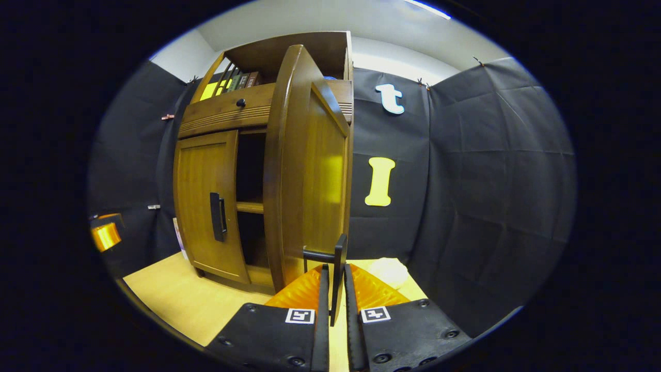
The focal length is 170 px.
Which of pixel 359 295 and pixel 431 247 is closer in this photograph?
pixel 359 295

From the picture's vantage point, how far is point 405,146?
989 mm

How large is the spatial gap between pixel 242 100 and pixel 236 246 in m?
0.450

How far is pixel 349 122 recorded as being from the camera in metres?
0.350

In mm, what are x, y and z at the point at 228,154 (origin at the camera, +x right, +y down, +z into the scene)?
(-264, -105, 357)

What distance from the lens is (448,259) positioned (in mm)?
740

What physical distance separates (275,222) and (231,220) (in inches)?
13.61

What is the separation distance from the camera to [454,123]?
73.1cm

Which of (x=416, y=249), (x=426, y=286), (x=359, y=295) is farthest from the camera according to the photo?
(x=416, y=249)

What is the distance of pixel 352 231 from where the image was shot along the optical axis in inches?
42.94

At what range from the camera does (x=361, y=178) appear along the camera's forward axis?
1025 millimetres

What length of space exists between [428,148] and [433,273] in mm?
992

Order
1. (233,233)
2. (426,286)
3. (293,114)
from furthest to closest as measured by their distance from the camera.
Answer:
(426,286), (233,233), (293,114)

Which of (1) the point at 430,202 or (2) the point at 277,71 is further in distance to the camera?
(1) the point at 430,202

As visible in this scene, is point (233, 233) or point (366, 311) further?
point (233, 233)

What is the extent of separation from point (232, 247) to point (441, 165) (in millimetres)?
1169

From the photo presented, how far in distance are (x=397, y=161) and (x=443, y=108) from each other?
0.566 m

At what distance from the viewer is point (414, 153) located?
99.7 cm

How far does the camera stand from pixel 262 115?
34.9cm

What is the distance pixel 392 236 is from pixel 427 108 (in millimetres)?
1127

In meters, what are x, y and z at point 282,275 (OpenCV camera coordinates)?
(-0.042, 0.083, 0.120)

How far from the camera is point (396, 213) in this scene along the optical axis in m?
1.069

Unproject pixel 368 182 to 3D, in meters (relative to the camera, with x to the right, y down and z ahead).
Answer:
(0.236, -0.057, 1.029)
